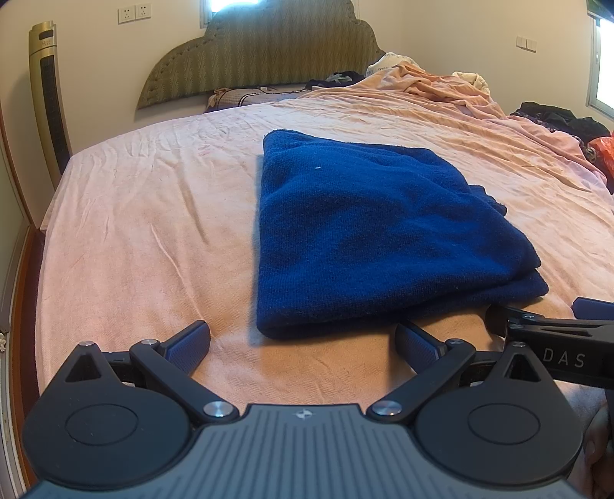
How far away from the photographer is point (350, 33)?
5.303 ft

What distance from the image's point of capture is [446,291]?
0.477 ft

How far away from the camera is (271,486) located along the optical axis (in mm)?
38

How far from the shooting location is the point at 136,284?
6.45 inches

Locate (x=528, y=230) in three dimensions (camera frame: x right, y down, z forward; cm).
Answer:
(24.2, -2.8, 23.7)

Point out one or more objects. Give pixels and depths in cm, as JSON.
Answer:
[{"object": "blue sweater", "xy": [368, 230], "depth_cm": 17.4}, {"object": "headboard", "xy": [265, 50], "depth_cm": 135.4}]

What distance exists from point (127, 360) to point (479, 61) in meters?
2.618

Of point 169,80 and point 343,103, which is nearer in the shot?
point 343,103

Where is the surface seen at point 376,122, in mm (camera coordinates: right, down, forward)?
(158, -287, 556)

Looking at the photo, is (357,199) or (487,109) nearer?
(357,199)

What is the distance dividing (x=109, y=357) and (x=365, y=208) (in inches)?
6.53

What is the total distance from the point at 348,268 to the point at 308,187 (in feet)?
0.246

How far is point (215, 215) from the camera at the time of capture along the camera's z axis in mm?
234

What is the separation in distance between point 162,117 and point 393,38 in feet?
6.719

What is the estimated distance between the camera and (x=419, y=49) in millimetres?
1887

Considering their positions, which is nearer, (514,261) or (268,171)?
(514,261)

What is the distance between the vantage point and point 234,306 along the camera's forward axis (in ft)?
0.517

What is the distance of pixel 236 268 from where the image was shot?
0.183 meters
